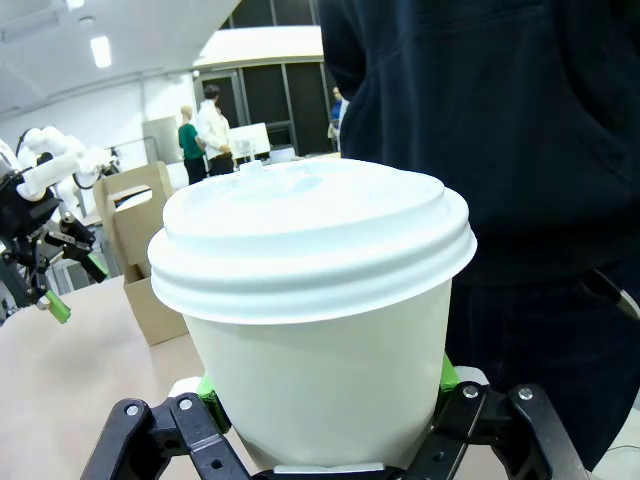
Prompt: Between the spot at 271,68 and the spot at 196,58, which is at greater depth? Reply in plain English.
Response: The spot at 271,68 is deeper.

Prompt: Please compare the spot at 51,111 and the spot at 76,419 and say which is nearer to the camera. Reply in plain English.
Response: The closer one is the spot at 76,419.

Prompt: Can you measure the spot at 271,68 to the spot at 51,111? No need to be exact. Reply in plain English.
Response: Estimated: 14 feet.

Prompt: Guess how far the spot at 73,50 is from the lens. No need to be exact. Reply in plain English.
Response: Its depth is about 10 feet.

Prompt: Depth to the spot at 123,137, please. No need to be exact. Reply in plain English.
Response: The camera is 18 feet from the spot at 123,137.

Prompt: What's the distance between the spot at 166,452 and the spot at 196,58? No need to be exact. Reply in plain English.
Response: Around 20 feet, point to point.

Prompt: How far is it from the spot at 73,50 over to the spot at 76,419? No need to be exact. Reply in plain English.
Response: It comes to 14 feet.

